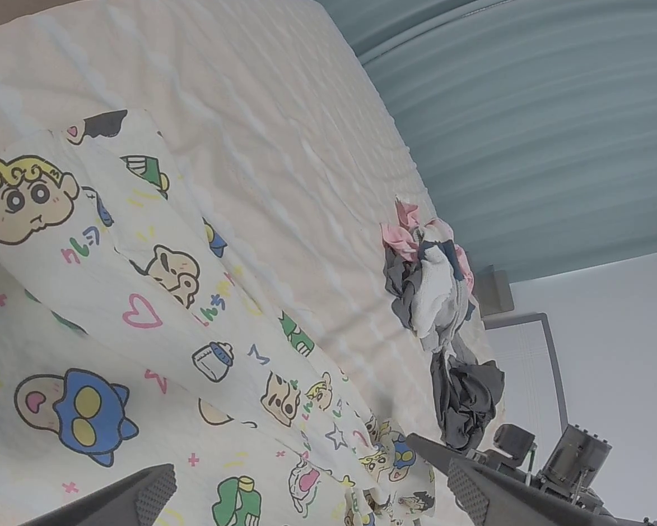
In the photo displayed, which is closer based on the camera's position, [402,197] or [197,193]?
[197,193]

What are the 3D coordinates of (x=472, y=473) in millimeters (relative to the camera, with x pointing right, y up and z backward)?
(46, -63, -70)

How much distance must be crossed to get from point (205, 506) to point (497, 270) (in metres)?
2.25

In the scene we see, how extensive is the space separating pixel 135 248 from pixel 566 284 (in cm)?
234.3

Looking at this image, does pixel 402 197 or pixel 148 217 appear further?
pixel 402 197

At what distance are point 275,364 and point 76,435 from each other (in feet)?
0.46

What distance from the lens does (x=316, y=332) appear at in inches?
11.86

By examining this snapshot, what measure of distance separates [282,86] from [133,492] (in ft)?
1.64

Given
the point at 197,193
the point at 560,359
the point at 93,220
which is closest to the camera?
the point at 93,220

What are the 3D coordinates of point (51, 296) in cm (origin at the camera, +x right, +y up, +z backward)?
(-12.5, -0.9, -9.9)

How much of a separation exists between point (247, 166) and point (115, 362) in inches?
9.12

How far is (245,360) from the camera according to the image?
0.19 meters

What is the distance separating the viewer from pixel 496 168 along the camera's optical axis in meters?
1.40

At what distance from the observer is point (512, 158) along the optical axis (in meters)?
1.33

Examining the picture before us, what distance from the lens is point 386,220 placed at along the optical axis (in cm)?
61.9

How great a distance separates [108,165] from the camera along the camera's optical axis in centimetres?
15.5

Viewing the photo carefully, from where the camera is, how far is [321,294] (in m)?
0.33

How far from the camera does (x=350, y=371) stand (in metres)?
0.33

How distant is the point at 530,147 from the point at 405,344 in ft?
4.44

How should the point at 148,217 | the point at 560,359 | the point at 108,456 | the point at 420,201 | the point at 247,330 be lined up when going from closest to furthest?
the point at 108,456 → the point at 148,217 → the point at 247,330 → the point at 420,201 → the point at 560,359

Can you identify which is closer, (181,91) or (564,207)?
(181,91)

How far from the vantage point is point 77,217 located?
0.391ft

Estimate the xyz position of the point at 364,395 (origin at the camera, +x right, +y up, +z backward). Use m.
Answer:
(0.048, -0.168, -0.346)
